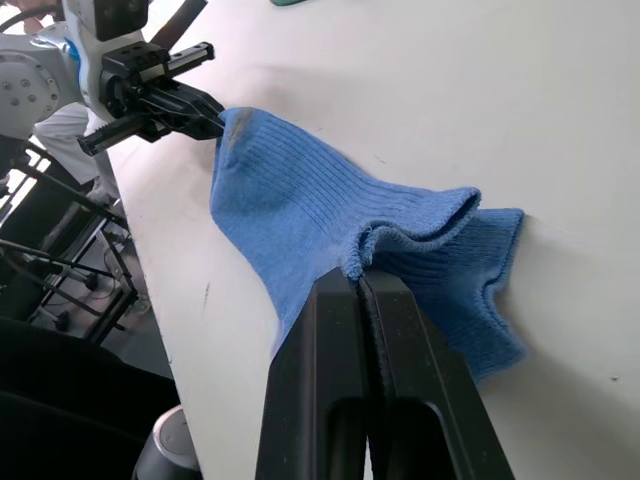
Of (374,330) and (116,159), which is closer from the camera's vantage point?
(374,330)

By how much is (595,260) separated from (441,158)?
3.37 inches

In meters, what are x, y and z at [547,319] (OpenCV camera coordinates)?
(0.075, 0.027, 0.129)

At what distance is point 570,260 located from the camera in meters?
0.13

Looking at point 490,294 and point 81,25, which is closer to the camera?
point 490,294

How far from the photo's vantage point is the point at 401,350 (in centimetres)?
6.4

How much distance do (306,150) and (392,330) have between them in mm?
166

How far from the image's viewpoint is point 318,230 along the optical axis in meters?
0.19

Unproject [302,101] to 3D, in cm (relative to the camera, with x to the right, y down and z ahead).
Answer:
(-1.4, -10.6, 30.4)

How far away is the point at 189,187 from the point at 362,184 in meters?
0.21

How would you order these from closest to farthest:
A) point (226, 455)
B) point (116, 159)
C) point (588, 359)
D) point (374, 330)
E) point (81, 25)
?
point (374, 330) → point (588, 359) → point (226, 455) → point (81, 25) → point (116, 159)

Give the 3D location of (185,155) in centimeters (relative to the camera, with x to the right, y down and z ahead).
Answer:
(-13.6, -8.3, 39.7)

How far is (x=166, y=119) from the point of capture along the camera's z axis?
0.904 feet

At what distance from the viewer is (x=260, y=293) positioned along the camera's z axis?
0.23 metres

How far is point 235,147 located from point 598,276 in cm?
19.2

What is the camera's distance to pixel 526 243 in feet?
0.48

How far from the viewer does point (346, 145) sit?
24.7 cm

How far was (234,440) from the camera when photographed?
0.19m

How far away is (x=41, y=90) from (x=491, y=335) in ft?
1.16

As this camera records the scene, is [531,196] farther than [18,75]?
No

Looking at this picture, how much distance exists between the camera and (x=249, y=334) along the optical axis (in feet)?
0.72

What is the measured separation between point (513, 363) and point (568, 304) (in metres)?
0.03

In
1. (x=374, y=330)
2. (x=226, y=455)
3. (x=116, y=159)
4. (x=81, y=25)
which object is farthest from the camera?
(x=116, y=159)
